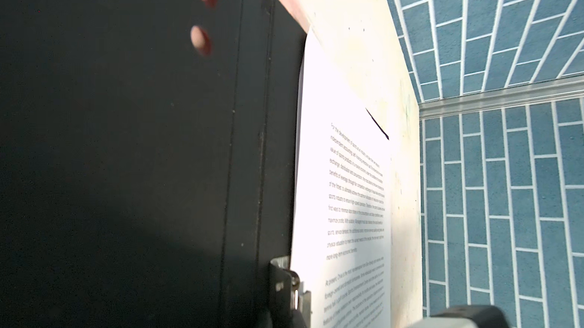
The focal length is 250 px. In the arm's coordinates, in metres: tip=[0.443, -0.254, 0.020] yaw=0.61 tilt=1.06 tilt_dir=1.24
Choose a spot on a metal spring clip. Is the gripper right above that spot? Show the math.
Metal spring clip: at (289, 281)
Where the gripper would land: (275, 319)
Error right in the image ≈ -0.001 m
Error up in the image ≈ 0.014 m
Image right, in the arm's axes = (cos(yaw), sin(yaw)) = (cos(0.61), sin(0.61)) = (0.820, 0.573)
Image up, in the arm's axes = (-sin(yaw), cos(yaw)) = (-0.573, 0.820)
Move = error right · image right + error up · image up = -0.001 · (0.820, 0.573) + 0.014 · (-0.573, 0.820) = (-0.009, 0.011) m
New position = tip + move = (0.443, -0.254) + (-0.009, 0.011) = (0.434, -0.243) m
Distance to move = √((-0.009)² + 0.011²) = 0.014 m
Lined up (within 0.02 m)? 0.014 < 0.02, so yes
